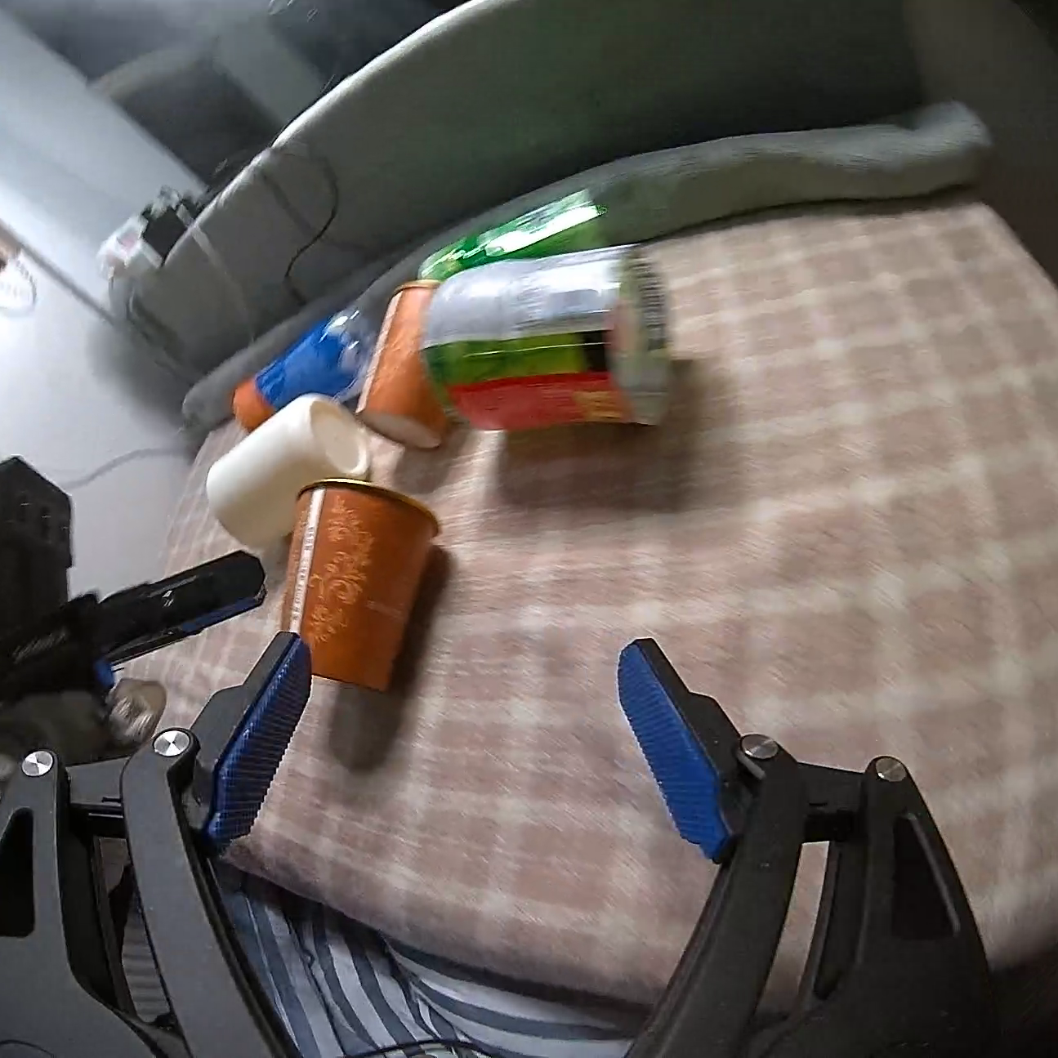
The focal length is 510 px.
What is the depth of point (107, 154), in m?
0.476
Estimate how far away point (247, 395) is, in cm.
37.4
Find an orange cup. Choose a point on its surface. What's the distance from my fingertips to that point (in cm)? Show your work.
Where the fingertips would meet: pixel (465, 651), depth ≈ 12.9 cm
Orange cup: pixel (359, 546), depth ≈ 20.8 cm
Forward = object depth − fingertip depth = 20.8 − 12.9 = 7.9 cm
Right of the fingertips ≈ -4.3 cm
Down from the fingertips ≈ -2.2 cm
Total distance = √(forward² + right² + down²) = √(7.9² + (-4.3)² + (-2.2)²) = 9.3 cm
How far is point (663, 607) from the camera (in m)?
0.172
